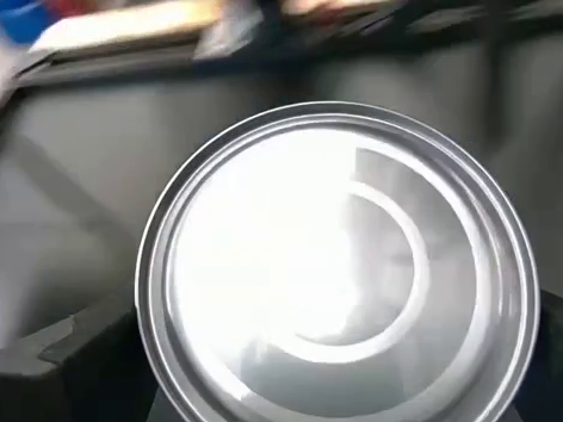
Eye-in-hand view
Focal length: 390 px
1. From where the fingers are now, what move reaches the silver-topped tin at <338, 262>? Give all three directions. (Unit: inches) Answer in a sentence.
To land the fingertips on the silver-topped tin at <338, 262>, translate the gripper 0.1 inches to the right, 0.5 inches up and 0.3 inches back.
